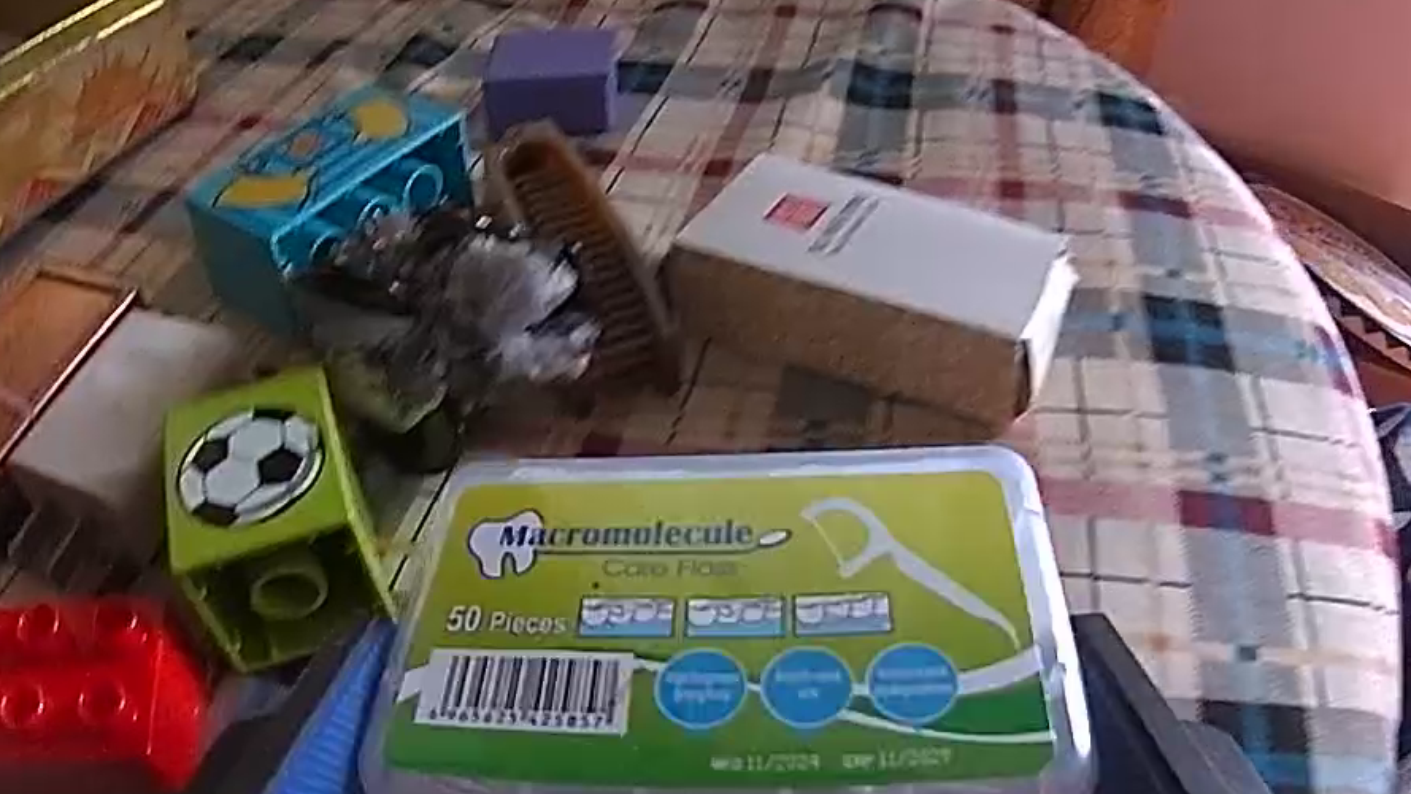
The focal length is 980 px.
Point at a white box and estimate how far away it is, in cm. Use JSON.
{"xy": [899, 292], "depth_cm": 18.5}
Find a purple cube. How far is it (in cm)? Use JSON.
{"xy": [554, 70], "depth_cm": 27.6}
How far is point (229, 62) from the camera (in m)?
0.331
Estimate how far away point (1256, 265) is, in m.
0.226
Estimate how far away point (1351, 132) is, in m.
0.748
